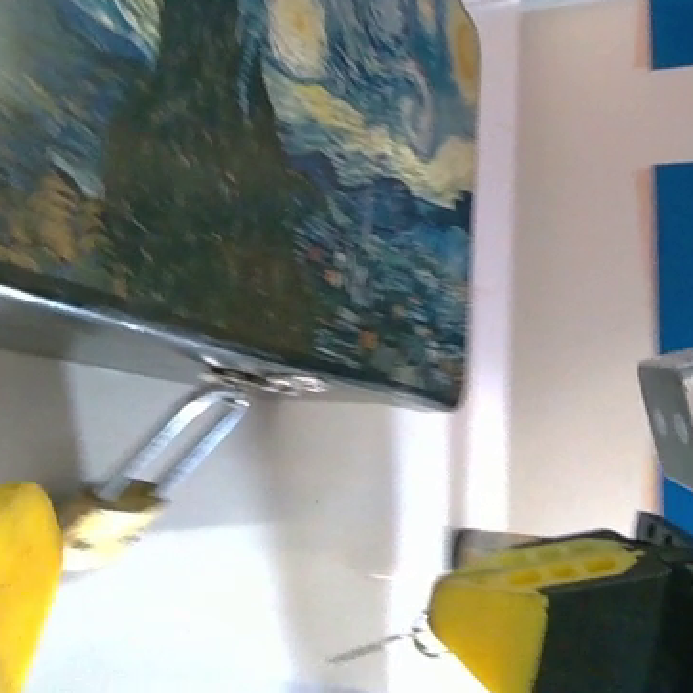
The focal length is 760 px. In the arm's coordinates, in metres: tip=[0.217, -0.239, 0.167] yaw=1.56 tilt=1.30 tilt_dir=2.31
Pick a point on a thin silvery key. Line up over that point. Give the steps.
Thin silvery key: pixel (381, 646)
Going straight down, the gripper lands at: (34, 499)
Gap right in the picture ~ 0.334 m
Gap up in the picture ~ -0.107 m
Picture right, in the arm's axes = (cos(yaw), sin(yaw)) = (cos(1.56), sin(1.56)) = (0.011, 1.000)
Picture up, in the arm's axes = (-sin(yaw), cos(yaw)) = (-1.000, 0.011)
Move = gap right * picture right + gap up * picture up = 0.334 * (0.011, 1.000) + (-0.107) * (-1.000, 0.011) = (0.111, 0.333) m
New position = tip + move = (0.217, -0.239) + (0.111, 0.333) = (0.328, 0.094) m
Distance to move = sqrt(0.111**2 + 0.333**2) = 0.351 m
Lined up to begin with (within 0.02 m)? 0.351 >= 0.02, so no
